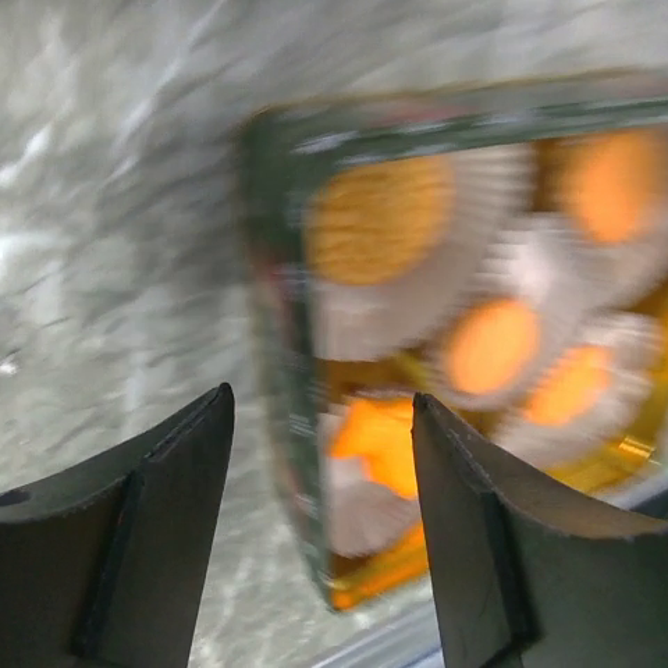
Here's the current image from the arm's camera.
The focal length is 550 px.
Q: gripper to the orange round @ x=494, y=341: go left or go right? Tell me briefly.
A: To grasp the orange round @ x=494, y=341, the jaws have to slide right.
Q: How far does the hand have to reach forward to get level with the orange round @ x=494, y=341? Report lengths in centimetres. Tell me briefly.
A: To be level with the orange round @ x=494, y=341, the gripper must still advance 5.1 centimetres.
